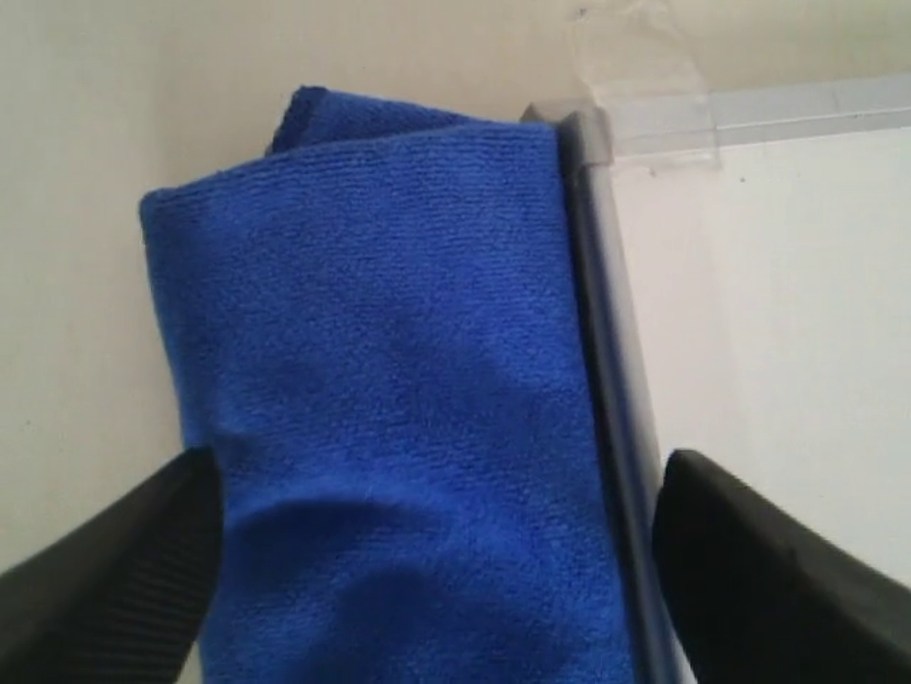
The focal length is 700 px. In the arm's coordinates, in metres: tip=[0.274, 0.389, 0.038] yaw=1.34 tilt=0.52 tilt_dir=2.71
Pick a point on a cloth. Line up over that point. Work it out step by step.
Cloth: pixel (386, 426)
Where the gripper would land: (450, 500)
Gap right in the image ≈ -0.011 m
Gap up in the image ≈ 0.012 m
Image right, in the arm's axes = (cos(yaw), sin(yaw)) = (cos(1.34), sin(1.34)) = (0.229, 0.973)
Image up, in the arm's axes = (-sin(yaw), cos(yaw)) = (-0.973, 0.229)
Move = gap right * image right + gap up * image up = -0.011 * (0.229, 0.973) + 0.012 * (-0.973, 0.229) = (-0.014, -0.008) m
New position = tip + move = (0.274, 0.389) + (-0.014, -0.008) = (0.260, 0.381) m
Length of the move = sqrt((-0.014)^2 + (-0.008)^2) = 0.016 m
Lined up before moving (within 0.02 m)? 0.016 < 0.02, so yes
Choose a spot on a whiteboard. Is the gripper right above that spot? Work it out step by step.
Whiteboard: pixel (769, 312)
Where the gripper would land: (450, 500)
Gap right in the image ≈ 0.077 m
Gap up in the image ≈ 0.039 m
Image right, in the arm's axes = (cos(yaw), sin(yaw)) = (cos(1.34), sin(1.34)) = (0.229, 0.973)
Image up, in the arm's axes = (-sin(yaw), cos(yaw)) = (-0.973, 0.229)
Move = gap right * image right + gap up * image up = 0.077 * (0.229, 0.973) + 0.039 * (-0.973, 0.229) = (-0.020, 0.084) m
New position = tip + move = (0.274, 0.389) + (-0.020, 0.084) = (0.254, 0.473) m
Length of the move = sqrt((-0.020)^2 + 0.084^2) = 0.086 m
Lined up (within 0.02 m)? 0.086 >= 0.02, so no
